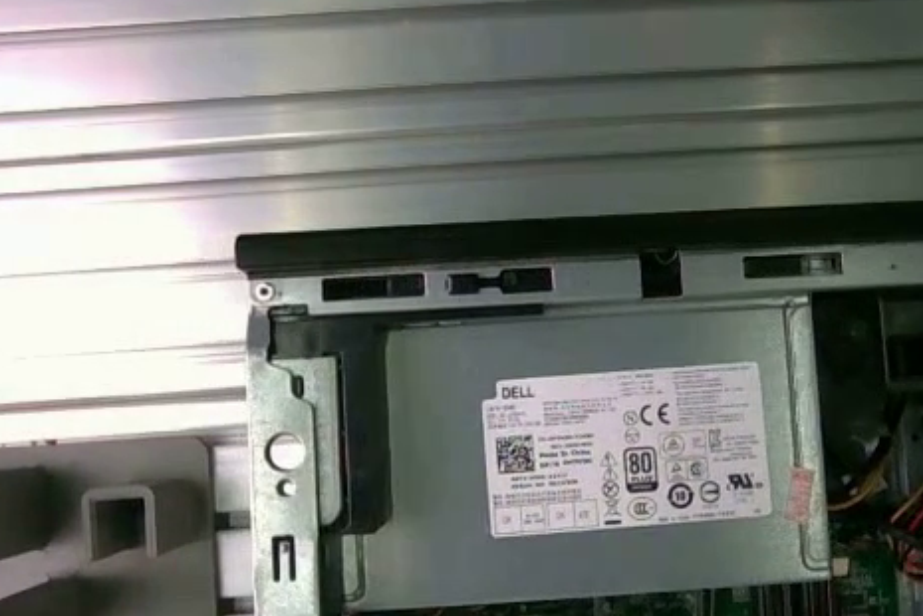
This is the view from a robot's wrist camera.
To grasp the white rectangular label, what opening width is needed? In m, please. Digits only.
0.042
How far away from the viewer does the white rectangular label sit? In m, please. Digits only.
0.215
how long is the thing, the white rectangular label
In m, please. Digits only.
0.077
